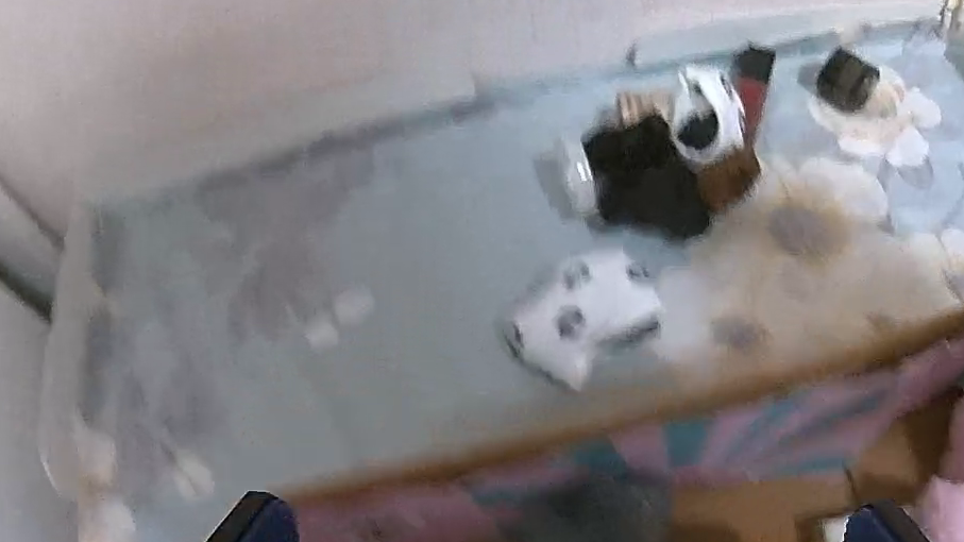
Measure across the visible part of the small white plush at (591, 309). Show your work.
Physical size ≈ 8.1 cm
Endpoints: (524, 361), (645, 269)
Apparent size = √((645 - 524)² + (361 - 269)²) = 152 px
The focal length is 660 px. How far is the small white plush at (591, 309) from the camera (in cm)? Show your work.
Distance = focal length · physical size / apparent size = 660 · 8.1 / 152 = 35.2 cm
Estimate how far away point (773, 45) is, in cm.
39.1
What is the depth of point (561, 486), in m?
0.241
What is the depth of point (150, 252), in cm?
38.1
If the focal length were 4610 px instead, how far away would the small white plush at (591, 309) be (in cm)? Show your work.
Distance = focal length · physical size / apparent size = 4610 · 8.1 / 152 = 245.7 cm
